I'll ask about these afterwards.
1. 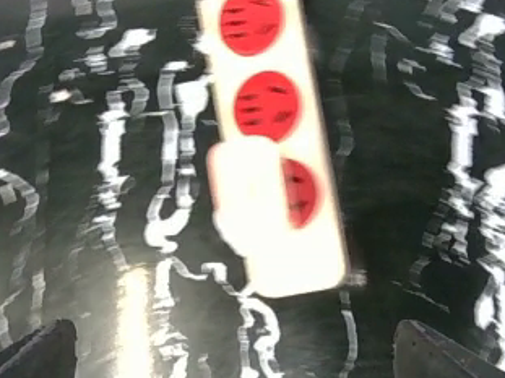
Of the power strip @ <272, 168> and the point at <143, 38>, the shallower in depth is the power strip @ <272, 168>.
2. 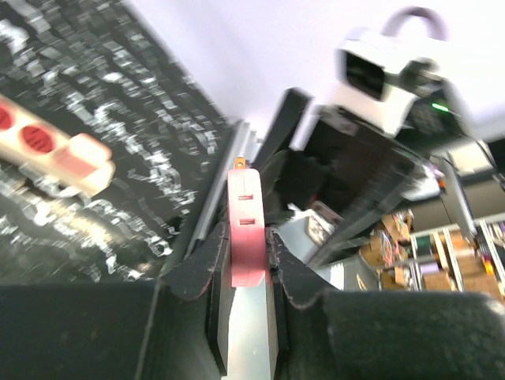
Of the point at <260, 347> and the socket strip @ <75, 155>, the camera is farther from the point at <260, 347>.
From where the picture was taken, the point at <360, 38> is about 8.4 inches away.
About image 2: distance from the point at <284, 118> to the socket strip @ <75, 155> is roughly 9.6 inches
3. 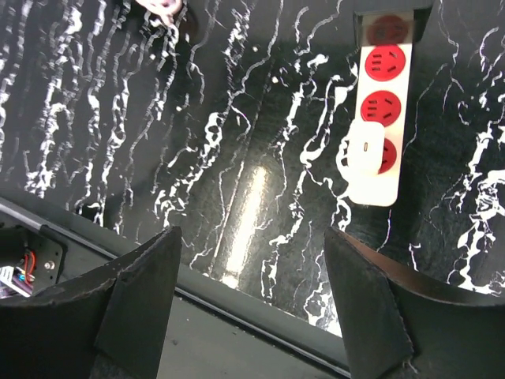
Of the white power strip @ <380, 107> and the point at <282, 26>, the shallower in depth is the white power strip @ <380, 107>.
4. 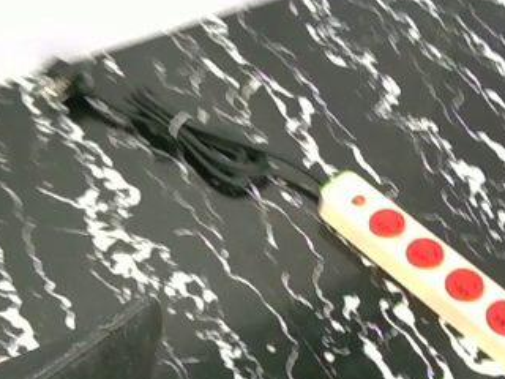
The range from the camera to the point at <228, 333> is 20.4 inches.
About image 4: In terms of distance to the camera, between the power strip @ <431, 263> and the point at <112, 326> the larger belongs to the power strip @ <431, 263>.
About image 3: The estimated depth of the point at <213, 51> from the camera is 15.6 inches.
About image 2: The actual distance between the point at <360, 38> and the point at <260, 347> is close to 22.0 inches.
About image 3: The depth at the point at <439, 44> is 12.0 inches.
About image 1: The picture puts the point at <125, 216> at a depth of 14.1 inches.
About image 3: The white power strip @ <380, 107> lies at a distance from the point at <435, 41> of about 3.7 inches.
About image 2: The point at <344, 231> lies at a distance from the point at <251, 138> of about 24.3 inches.
